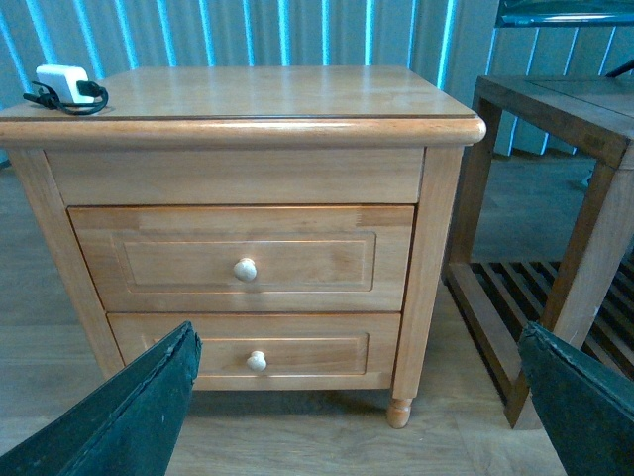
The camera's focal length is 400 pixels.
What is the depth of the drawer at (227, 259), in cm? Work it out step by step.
Actual size ≈ 36.4 cm
Edges: (86, 260), (407, 258)
Size in the image = √((407 - 86)² + (260 - 258)²) = 321 px
Depth = focal length · actual size / size in the image = 400 · 36.4 / 321 = 45.4 cm
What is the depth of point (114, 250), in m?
0.44
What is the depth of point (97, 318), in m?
0.49
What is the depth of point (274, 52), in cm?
137.0
